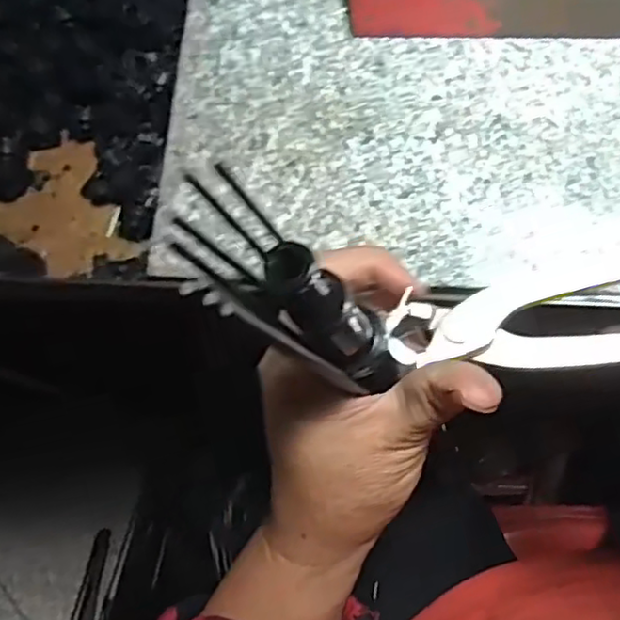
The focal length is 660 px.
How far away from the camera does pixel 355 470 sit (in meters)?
0.233

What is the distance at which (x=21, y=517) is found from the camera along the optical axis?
3.857 ft

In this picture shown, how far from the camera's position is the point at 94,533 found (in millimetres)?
1152

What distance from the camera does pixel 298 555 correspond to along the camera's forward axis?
251 millimetres

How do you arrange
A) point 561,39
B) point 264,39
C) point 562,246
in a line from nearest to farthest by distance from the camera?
point 562,246, point 561,39, point 264,39

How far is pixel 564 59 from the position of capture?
36.0 centimetres

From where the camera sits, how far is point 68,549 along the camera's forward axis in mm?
1156

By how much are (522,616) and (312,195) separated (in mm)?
250

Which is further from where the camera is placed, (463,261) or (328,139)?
(328,139)

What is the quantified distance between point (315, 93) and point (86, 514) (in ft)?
3.119

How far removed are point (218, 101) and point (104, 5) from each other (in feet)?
0.328

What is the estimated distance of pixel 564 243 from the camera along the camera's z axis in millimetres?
328

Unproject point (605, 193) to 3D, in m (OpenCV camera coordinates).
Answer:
(0.164, -0.065, 0.332)

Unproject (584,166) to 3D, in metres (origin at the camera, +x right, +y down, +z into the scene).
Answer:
(0.155, -0.081, 0.340)

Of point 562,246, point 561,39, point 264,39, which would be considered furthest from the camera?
point 264,39

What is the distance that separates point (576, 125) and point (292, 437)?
242mm

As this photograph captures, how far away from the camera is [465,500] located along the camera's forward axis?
0.494m

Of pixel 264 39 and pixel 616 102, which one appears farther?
pixel 264 39

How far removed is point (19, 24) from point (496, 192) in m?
0.289

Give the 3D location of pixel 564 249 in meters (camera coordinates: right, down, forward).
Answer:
(0.138, -0.033, 0.327)

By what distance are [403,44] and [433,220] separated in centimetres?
11.2

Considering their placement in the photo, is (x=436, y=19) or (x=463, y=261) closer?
(x=463, y=261)

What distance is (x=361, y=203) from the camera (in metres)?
0.360
